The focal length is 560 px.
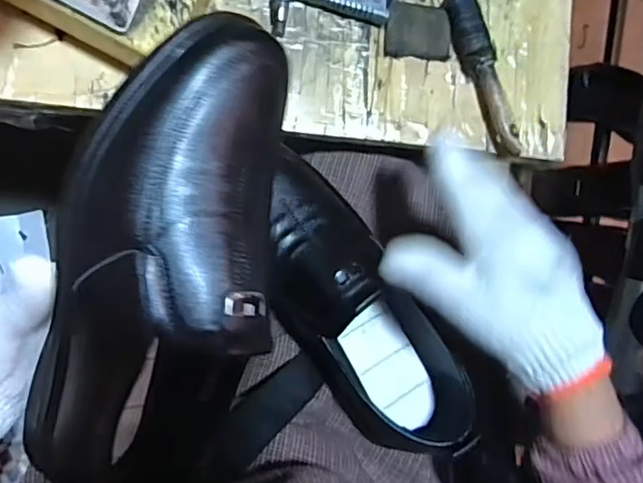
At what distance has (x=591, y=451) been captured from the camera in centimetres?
34.2

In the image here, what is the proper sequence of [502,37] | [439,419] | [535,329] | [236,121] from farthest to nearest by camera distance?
1. [502,37]
2. [439,419]
3. [535,329]
4. [236,121]

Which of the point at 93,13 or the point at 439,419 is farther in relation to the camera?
the point at 439,419

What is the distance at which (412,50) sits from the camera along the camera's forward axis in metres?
0.467

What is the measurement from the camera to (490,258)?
13.61 inches

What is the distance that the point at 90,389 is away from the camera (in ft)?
0.912

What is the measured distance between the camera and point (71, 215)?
27.3 cm

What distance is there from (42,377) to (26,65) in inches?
9.39

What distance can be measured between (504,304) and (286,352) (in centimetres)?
17.8

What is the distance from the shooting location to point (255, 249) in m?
0.290

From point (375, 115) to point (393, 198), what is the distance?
0.265 feet

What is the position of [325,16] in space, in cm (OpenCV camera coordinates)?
(0.3, -18.2, 46.0)

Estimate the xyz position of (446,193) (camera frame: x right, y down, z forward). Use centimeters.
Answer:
(8.0, -3.1, 37.0)

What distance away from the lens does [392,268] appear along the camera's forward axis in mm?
357

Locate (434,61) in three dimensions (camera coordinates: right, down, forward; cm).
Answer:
(9.4, -15.1, 47.9)

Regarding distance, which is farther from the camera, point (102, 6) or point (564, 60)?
point (564, 60)

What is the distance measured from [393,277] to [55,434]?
0.213 metres

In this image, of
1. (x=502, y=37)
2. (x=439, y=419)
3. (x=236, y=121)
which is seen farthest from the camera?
(x=502, y=37)

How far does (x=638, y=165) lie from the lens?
28.62 inches

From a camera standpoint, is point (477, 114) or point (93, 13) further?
point (477, 114)

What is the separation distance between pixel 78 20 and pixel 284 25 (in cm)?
15.2

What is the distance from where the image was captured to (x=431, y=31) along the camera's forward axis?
0.470 meters

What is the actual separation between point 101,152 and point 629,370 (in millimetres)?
666
